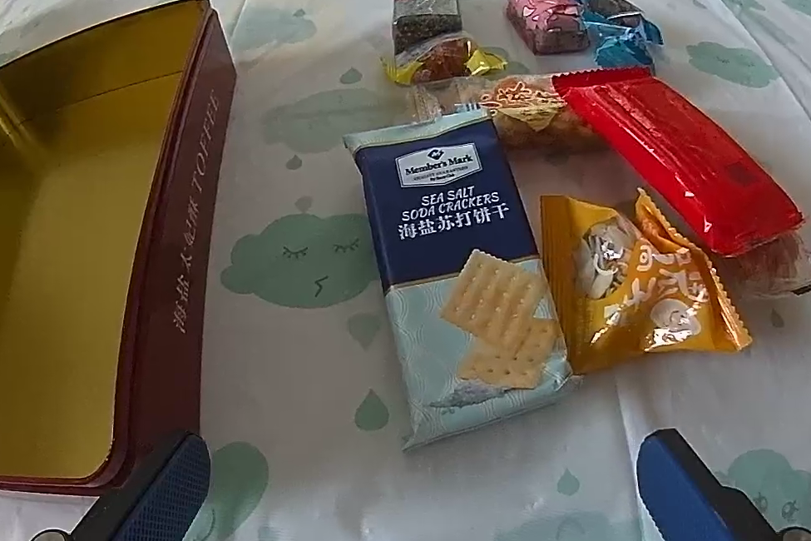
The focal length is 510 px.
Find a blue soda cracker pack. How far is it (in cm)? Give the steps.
Location: (476, 330)
Opposite edges: (383, 290), (538, 259)
Size in pixels = √((538 - 383)² + (290 - 259)²) = 158 px
Real size ≈ 5.3 cm
Distance from the camera = focal length × real size / size in pixels = 510 × 5.3 / 158 = 17.1 cm
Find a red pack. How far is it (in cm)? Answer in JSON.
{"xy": [679, 150], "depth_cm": 17.6}
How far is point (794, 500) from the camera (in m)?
0.145
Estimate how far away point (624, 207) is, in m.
0.208
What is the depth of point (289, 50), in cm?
26.7
